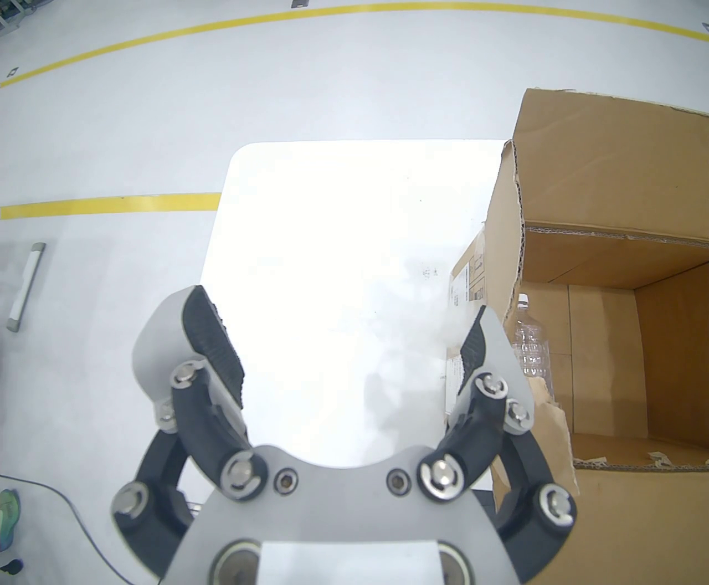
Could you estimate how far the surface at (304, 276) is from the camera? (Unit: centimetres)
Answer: Estimated at 46.4 cm.
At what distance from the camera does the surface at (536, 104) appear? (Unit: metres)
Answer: Estimated at 0.220 m.
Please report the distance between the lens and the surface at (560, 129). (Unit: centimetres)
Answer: About 22.7 cm.
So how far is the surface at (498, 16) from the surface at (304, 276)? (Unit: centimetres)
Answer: 217.4 cm or so.
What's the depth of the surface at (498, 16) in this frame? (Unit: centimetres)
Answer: Maybe 144.5 cm.
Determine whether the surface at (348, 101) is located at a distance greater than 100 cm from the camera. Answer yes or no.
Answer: Yes.
